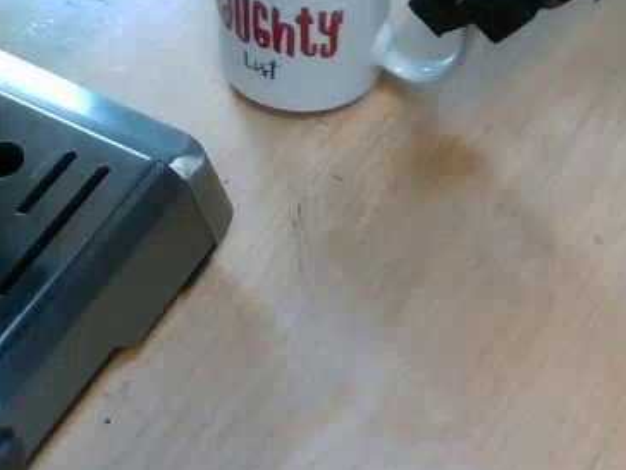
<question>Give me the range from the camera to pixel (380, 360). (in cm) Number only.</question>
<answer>41.7</answer>
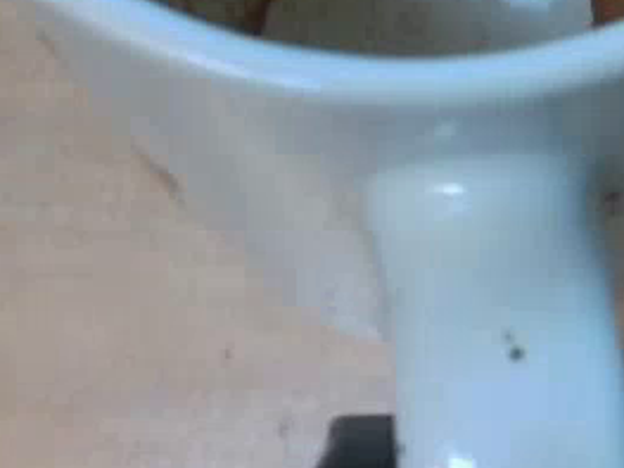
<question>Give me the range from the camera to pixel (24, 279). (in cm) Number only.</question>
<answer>25.2</answer>
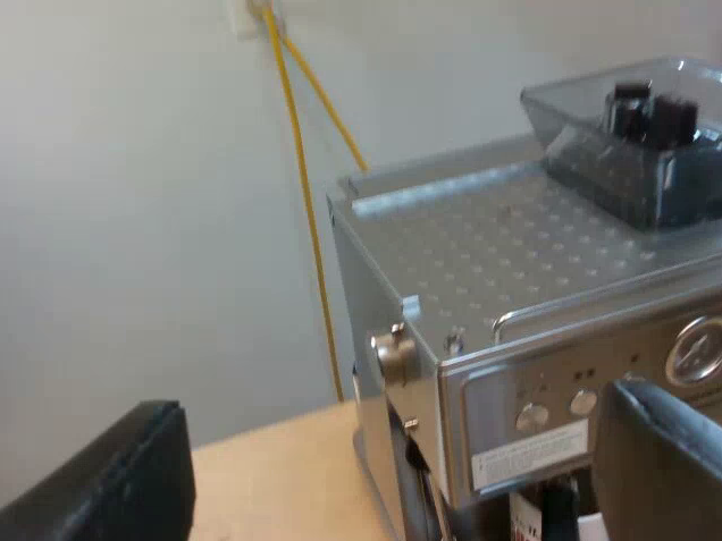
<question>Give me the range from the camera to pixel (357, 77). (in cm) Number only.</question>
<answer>101.2</answer>
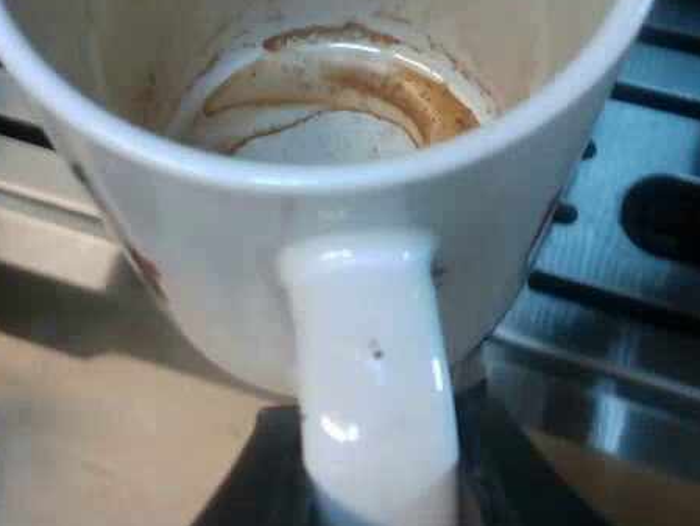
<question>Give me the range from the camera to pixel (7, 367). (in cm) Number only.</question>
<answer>25.8</answer>
